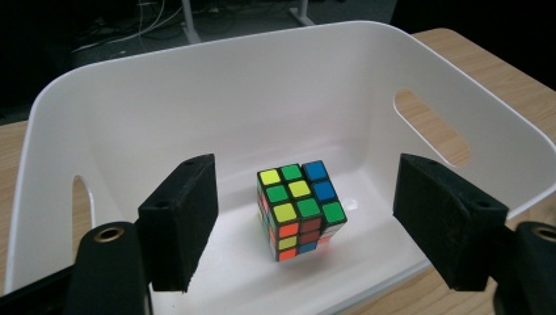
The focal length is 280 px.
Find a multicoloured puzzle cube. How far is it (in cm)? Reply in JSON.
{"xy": [302, 214], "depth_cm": 21.0}
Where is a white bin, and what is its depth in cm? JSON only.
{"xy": [270, 100], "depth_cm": 25.6}
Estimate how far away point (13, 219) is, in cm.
11.0
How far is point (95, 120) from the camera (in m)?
0.193
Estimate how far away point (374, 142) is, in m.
0.297
